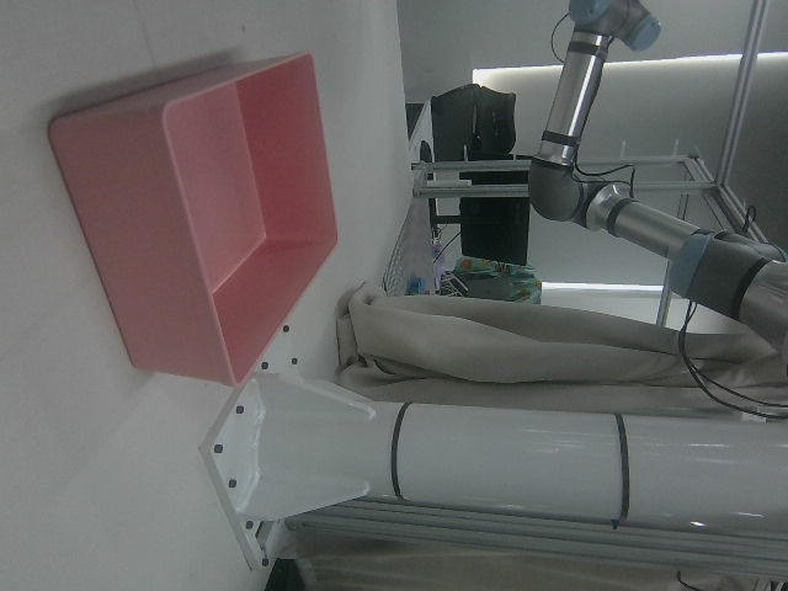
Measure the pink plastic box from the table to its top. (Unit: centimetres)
10.1cm

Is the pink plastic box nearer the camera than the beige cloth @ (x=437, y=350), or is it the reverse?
The pink plastic box

